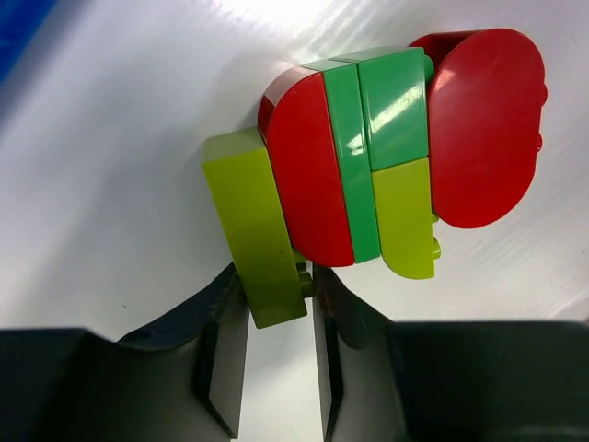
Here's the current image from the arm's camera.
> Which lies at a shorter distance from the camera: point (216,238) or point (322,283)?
Point (322,283)
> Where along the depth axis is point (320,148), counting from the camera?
103 millimeters
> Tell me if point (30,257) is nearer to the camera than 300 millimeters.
Yes
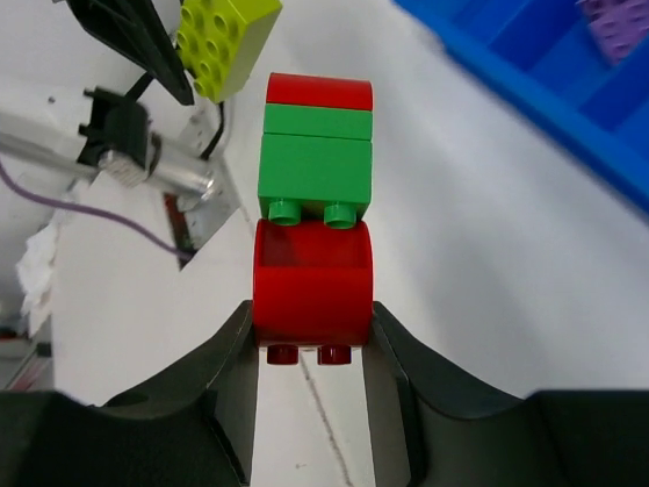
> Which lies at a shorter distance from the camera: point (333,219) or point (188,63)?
Point (333,219)
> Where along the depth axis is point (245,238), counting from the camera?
522 millimeters
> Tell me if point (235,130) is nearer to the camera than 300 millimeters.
No
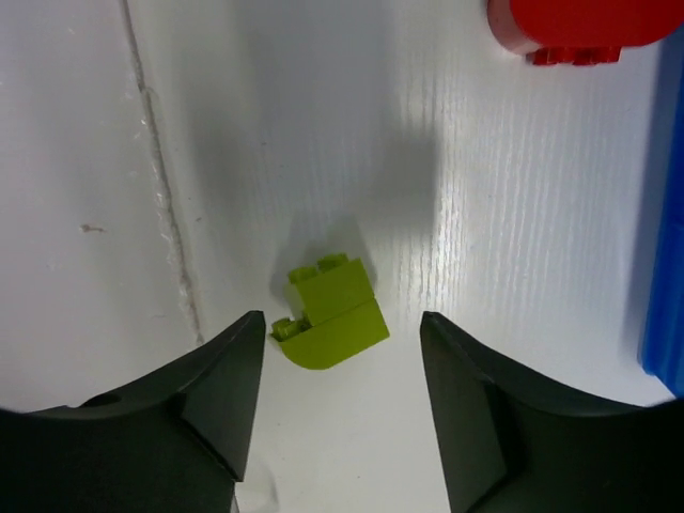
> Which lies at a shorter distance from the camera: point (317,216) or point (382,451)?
Point (317,216)
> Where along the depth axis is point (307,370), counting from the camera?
239 millimeters
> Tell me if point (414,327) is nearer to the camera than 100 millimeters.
No
